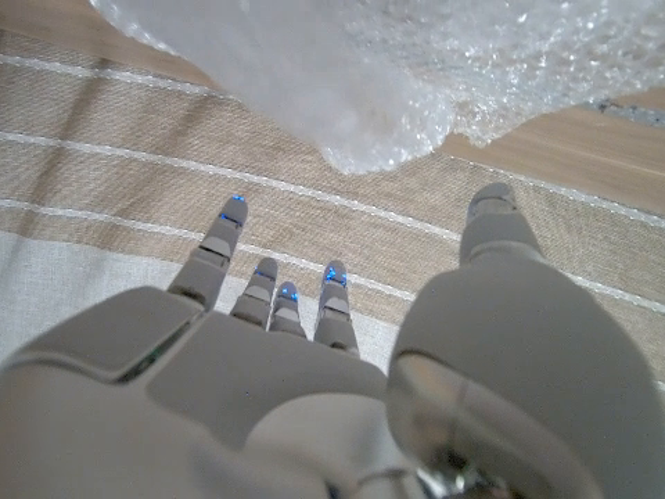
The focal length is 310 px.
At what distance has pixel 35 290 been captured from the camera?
0.56 metres

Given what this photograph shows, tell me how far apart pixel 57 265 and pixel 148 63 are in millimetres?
390

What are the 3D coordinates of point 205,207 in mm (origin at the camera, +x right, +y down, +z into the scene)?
(-214, -65, 512)

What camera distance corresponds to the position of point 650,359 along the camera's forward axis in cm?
50.9

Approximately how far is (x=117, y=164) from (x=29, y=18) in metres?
0.19

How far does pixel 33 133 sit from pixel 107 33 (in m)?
0.30

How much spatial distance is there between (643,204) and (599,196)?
0.05m

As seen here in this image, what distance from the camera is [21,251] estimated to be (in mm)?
543

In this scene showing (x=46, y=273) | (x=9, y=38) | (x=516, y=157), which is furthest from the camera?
(x=46, y=273)

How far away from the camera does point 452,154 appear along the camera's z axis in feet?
1.51

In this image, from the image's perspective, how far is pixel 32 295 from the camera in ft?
1.84

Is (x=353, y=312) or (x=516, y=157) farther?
(x=353, y=312)

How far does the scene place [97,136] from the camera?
49.9 cm

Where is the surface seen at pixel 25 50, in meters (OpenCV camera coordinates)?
(-0.479, -0.286, 0.474)

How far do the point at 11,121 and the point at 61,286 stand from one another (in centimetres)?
26.6

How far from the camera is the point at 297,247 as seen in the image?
0.51 metres

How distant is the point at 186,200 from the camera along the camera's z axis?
51.1 centimetres

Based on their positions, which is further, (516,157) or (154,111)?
(154,111)

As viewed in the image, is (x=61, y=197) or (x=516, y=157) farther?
(x=61, y=197)

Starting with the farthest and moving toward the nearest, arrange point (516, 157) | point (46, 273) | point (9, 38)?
1. point (46, 273)
2. point (9, 38)
3. point (516, 157)

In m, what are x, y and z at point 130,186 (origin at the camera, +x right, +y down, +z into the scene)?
(-0.343, -0.098, 0.514)

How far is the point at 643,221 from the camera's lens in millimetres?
473

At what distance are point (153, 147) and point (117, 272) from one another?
220 millimetres
